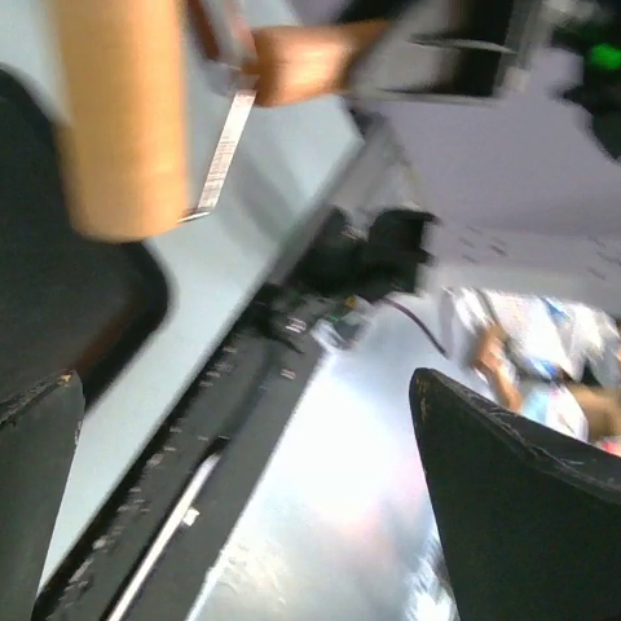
the brown handle at (126, 136) left/right of gripper ... left
the brown handle at (126, 136) approach depth from the fingertips ... 77 mm
